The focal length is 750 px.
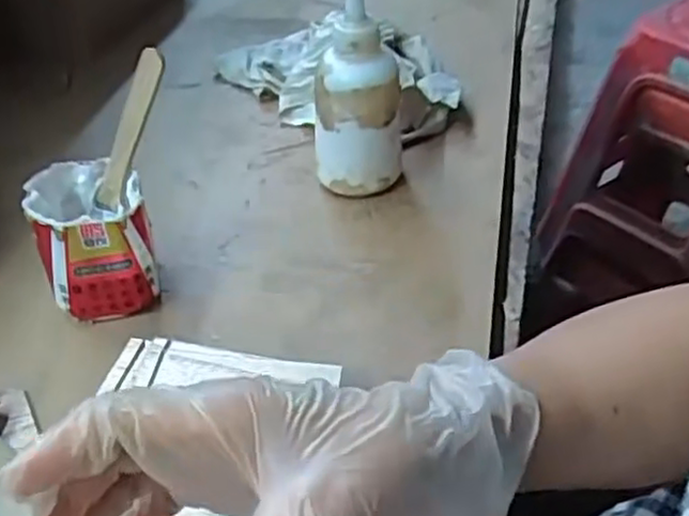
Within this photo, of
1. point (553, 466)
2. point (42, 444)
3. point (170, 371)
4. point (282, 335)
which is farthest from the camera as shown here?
point (282, 335)

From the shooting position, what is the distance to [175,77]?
70.0 centimetres

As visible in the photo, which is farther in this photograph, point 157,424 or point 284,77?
point 284,77

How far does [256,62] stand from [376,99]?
20.0cm

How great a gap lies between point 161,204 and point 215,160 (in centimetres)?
8.0

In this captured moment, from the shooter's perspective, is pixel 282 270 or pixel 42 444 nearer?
pixel 42 444

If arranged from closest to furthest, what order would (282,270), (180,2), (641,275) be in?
(282,270) < (180,2) < (641,275)

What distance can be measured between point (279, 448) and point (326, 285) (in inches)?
10.18

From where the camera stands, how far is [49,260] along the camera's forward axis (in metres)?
0.424

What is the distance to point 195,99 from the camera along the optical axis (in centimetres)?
67.4

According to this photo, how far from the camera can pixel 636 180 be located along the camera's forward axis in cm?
159.1

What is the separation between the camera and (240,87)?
2.230 ft

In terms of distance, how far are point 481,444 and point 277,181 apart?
0.345 metres

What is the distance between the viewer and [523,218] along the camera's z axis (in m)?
0.551

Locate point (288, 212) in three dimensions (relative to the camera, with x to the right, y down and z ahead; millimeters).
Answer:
(-43, -32, 545)

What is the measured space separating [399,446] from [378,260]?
26.8 cm

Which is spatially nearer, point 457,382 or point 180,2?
point 457,382

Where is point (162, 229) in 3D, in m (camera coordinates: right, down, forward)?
(-0.128, -0.020, 0.514)

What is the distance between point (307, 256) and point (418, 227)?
84 mm

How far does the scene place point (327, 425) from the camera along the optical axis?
0.239 metres

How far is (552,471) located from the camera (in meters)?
0.315

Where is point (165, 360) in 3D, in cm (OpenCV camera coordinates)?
(-9.8, 5.6, 39.5)

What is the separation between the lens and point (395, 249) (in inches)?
20.21
